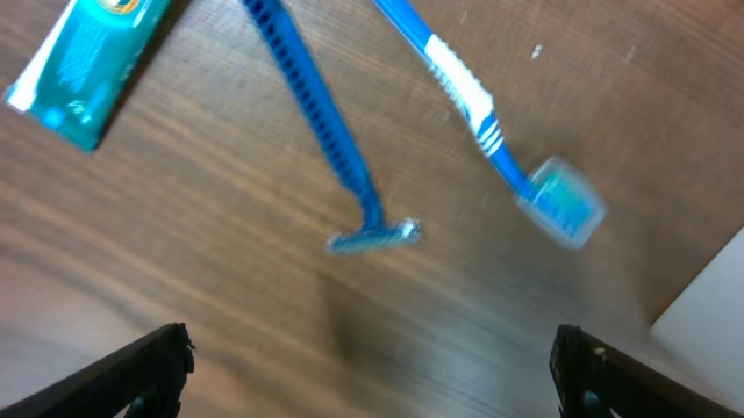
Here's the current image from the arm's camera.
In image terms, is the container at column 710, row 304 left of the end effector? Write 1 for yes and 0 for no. 0
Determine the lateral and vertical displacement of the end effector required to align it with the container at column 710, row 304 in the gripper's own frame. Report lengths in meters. right by 0.170 m, down by 0.053 m
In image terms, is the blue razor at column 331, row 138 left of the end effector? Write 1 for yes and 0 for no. 1
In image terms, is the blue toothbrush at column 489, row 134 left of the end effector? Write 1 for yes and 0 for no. 0
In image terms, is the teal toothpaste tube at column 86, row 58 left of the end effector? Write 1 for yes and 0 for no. 1
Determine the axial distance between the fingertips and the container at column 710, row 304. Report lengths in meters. 0.077 m
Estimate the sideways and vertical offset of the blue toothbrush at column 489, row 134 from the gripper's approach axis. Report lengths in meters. right by 0.048 m, up by 0.033 m
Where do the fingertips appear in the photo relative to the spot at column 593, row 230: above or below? below
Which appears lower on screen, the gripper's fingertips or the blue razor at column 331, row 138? the gripper's fingertips
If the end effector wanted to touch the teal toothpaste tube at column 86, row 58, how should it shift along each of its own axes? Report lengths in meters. left by 0.108 m, up by 0.062 m, forward by 0.081 m
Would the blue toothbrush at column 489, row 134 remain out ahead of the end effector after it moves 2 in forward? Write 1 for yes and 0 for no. 1
